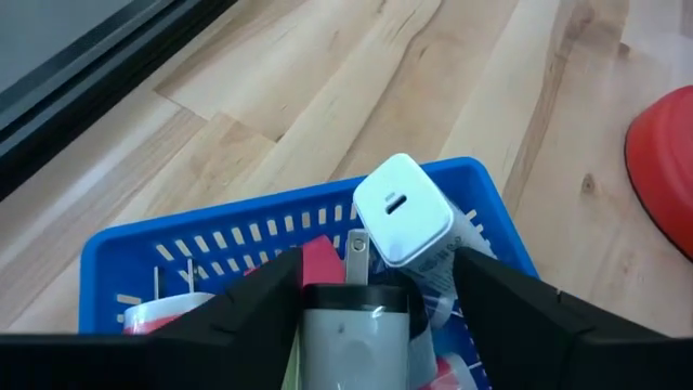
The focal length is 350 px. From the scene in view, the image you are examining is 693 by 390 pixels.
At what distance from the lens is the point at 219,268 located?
0.464 feet

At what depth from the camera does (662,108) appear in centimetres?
22.0

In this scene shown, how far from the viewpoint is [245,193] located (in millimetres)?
189

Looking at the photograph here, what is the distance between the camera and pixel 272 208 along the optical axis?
128 mm

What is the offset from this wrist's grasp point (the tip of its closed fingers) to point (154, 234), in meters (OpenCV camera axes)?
(-0.075, -0.007, 0.007)

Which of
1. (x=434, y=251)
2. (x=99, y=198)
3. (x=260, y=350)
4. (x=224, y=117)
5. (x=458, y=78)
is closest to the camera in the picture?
(x=260, y=350)

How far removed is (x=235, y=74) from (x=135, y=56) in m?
0.057

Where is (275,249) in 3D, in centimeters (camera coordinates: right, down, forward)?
(-3.1, 2.1, 14.5)

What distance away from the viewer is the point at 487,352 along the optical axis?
86 millimetres

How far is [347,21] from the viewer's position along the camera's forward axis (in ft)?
0.847

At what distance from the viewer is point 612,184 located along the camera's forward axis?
0.217m

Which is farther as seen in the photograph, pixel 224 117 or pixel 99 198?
pixel 224 117

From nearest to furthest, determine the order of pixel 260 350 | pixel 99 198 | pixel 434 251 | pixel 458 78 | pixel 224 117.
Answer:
pixel 260 350
pixel 434 251
pixel 99 198
pixel 224 117
pixel 458 78

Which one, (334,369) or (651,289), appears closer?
(334,369)

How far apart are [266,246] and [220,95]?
120 millimetres

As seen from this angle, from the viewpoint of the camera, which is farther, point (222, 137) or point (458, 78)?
point (458, 78)

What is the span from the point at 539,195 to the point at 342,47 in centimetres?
16.2

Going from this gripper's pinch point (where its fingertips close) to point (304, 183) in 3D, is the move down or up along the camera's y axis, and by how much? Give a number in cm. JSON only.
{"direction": "up", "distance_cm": 2.7}

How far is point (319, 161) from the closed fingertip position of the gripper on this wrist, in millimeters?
105

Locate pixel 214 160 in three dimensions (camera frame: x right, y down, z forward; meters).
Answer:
(-0.075, -0.021, 0.196)

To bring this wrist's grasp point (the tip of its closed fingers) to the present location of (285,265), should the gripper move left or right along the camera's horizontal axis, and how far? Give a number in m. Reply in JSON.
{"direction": "left", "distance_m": 0.027}

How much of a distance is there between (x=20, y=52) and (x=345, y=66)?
0.198m

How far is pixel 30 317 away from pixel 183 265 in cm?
8.4

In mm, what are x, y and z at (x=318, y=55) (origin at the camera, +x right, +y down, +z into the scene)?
(-21, -98, 240)

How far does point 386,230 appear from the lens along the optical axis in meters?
0.105

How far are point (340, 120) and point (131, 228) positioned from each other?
0.135 m

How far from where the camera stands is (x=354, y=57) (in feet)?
0.795
